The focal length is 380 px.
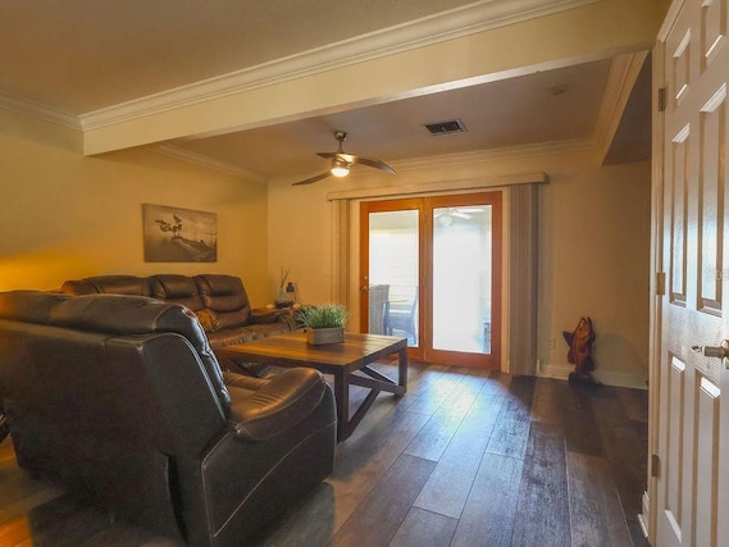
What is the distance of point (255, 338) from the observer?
3812mm

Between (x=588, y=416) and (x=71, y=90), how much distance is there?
4.66 meters

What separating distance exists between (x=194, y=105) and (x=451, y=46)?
6.45 ft

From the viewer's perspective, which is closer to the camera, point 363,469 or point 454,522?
point 454,522

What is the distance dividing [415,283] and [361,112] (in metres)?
2.20

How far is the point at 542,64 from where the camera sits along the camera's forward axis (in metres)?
1.83

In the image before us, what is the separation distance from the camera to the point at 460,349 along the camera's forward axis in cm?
441

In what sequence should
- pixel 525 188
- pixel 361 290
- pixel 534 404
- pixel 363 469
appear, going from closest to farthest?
pixel 363 469, pixel 534 404, pixel 525 188, pixel 361 290

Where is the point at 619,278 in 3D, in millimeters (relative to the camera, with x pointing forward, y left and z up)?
(3689, -2501, -50)

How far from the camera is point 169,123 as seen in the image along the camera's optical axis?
3.04 metres

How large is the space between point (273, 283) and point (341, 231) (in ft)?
4.75

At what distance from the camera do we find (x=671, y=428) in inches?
53.7

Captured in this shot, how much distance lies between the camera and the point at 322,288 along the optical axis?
17.3 ft

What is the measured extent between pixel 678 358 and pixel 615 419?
73.0 inches

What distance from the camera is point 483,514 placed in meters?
1.74

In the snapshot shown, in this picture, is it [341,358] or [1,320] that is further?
[341,358]

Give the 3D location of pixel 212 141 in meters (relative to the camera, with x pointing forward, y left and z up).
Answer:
(3.98, 1.58, 1.37)

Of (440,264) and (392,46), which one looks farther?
(440,264)

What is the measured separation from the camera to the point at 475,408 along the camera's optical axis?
3.06 meters

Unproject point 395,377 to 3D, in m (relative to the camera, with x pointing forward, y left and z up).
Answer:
(3.94, -0.32, -1.07)

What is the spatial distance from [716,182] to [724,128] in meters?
0.14

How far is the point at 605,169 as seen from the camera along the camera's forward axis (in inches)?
146

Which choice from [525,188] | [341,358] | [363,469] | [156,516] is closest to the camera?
[156,516]
